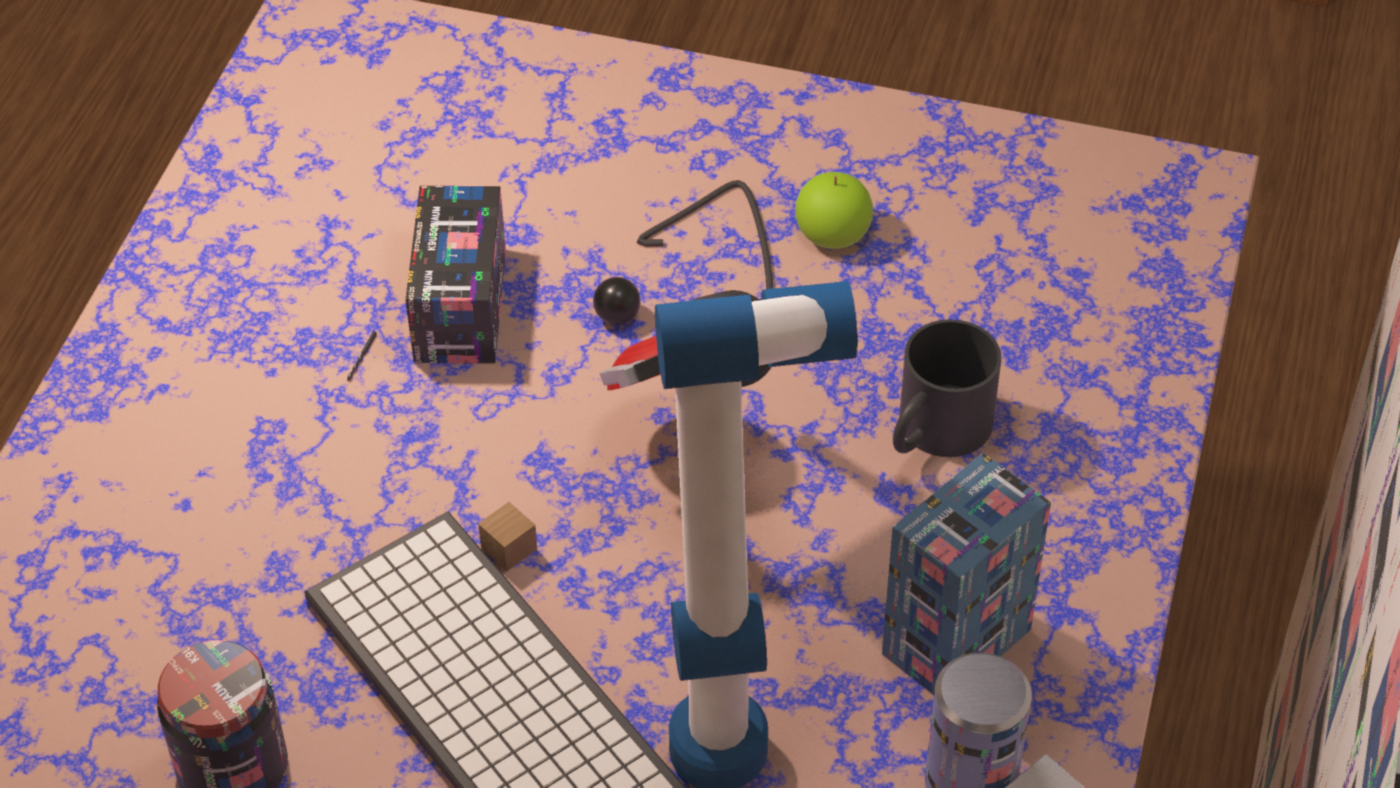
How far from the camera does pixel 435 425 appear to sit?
2.10 m

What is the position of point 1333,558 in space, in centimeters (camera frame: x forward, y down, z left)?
(232.8, 14.7, -56.6)

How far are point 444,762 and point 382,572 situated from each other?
17.7 centimetres

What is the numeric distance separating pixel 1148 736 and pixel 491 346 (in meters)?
1.09

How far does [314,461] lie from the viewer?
2071mm

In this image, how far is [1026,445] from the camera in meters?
2.08

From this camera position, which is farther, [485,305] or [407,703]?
[485,305]

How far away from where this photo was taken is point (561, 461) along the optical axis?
2.07m

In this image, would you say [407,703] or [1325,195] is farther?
[1325,195]

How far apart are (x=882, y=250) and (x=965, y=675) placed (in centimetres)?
53.6

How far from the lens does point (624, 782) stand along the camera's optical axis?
6.088ft

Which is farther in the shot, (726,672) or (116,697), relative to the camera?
(116,697)

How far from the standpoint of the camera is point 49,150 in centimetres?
349.5

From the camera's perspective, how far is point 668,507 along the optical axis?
6.691 ft

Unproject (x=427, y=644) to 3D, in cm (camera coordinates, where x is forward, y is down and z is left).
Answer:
(193.6, 18.6, 20.3)

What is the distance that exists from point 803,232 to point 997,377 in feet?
0.84

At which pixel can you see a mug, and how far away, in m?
[947, 410], 2.028 m

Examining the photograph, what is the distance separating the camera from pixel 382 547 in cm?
200.0
